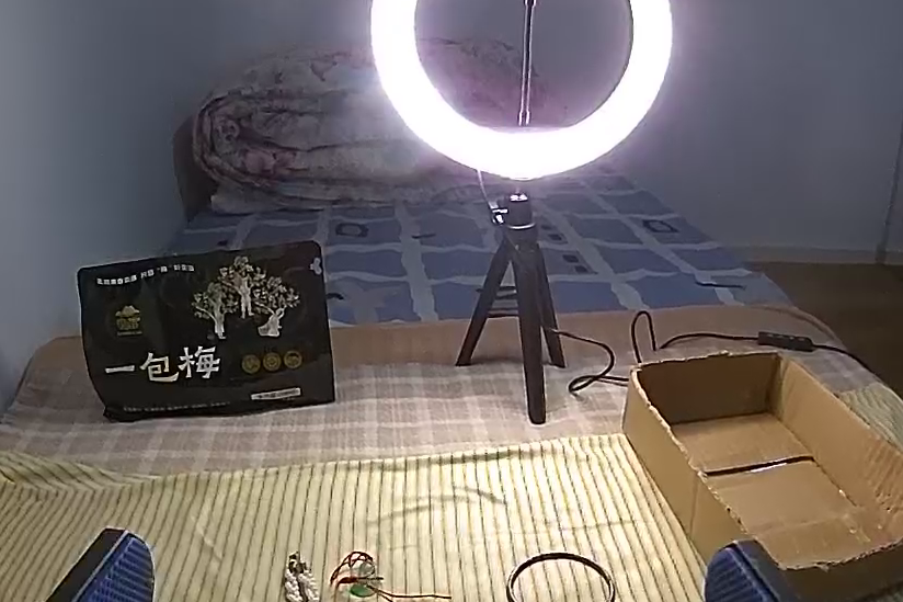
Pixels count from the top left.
If you were aiming the camera, would you swing it left or right to put the black printed package near (196, 332) dead centre?
left
If I tell someone standing where the camera is to look right of the tripod near (518, 238) to find the black printed package near (196, 332), is that correct advice?
no
